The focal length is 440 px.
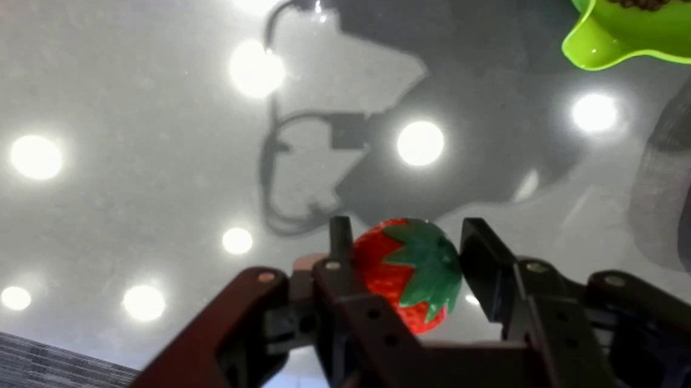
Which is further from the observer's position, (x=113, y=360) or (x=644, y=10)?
(x=113, y=360)

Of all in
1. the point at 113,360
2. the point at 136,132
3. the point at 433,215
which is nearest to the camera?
the point at 136,132

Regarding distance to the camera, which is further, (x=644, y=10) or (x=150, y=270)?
(x=150, y=270)

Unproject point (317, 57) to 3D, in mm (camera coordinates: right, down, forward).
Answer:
(-23, -109, 352)

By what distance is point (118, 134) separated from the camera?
1.227ft

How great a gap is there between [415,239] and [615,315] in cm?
6.4

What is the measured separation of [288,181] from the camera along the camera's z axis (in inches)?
15.69

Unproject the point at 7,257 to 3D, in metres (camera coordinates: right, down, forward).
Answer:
(-0.330, 0.062, 0.422)

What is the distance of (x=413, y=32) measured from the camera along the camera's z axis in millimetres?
347

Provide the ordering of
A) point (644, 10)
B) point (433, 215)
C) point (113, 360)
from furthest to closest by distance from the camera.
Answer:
point (113, 360) → point (433, 215) → point (644, 10)

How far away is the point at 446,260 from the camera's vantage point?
0.159 m

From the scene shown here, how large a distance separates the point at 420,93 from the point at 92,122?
0.276 m

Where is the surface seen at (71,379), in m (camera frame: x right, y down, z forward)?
(-1.176, 0.799, 1.852)

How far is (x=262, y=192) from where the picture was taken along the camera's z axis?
0.402 meters

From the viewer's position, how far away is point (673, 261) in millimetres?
448

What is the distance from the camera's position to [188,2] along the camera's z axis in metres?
0.332

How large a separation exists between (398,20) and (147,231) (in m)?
0.293

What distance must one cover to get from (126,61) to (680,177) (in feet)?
1.597

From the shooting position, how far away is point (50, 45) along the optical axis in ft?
1.121

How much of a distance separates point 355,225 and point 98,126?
0.241 metres

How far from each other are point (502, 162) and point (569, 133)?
0.060 meters

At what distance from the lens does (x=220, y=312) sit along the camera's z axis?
10.1 centimetres

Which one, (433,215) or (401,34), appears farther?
(433,215)
